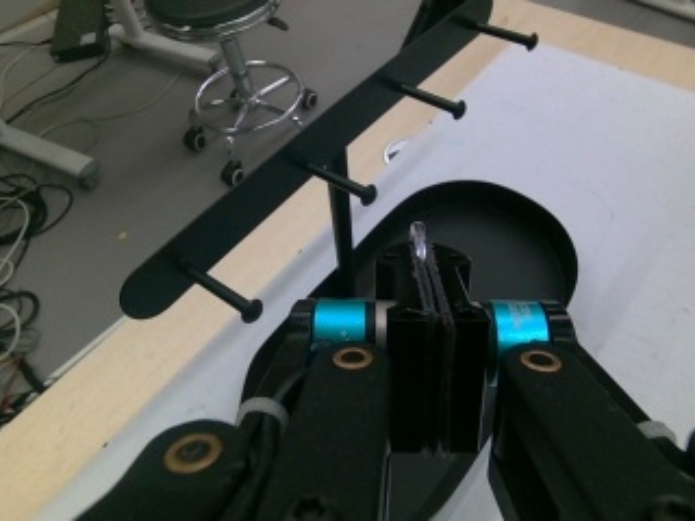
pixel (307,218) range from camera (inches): 16.8
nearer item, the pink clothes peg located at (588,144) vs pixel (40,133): Can't see any pink clothes peg.
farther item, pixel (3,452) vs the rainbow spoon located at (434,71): Not in view.
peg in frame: True.
